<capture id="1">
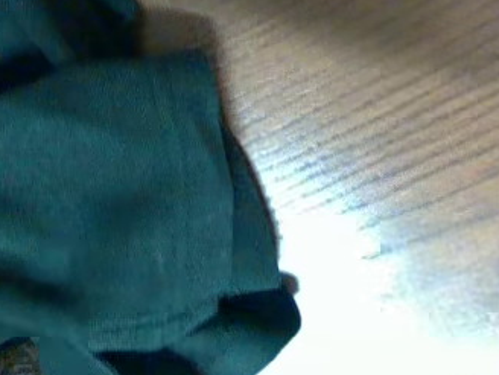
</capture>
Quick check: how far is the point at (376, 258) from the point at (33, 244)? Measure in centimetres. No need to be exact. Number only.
12
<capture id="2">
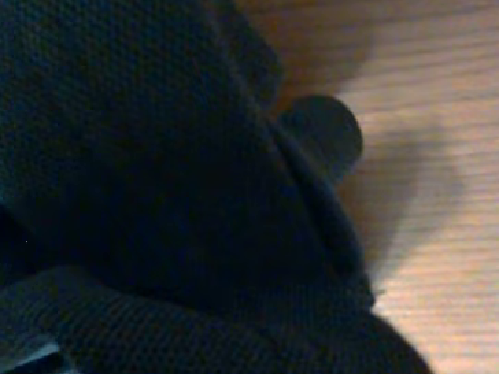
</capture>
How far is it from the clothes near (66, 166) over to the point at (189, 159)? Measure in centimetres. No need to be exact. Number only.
2
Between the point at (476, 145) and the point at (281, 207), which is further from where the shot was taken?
point at (476, 145)
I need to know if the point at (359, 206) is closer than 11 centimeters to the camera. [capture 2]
no
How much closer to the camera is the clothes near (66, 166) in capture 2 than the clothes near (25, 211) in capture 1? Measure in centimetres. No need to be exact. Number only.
10
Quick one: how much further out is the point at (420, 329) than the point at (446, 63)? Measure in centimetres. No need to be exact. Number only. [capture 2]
6
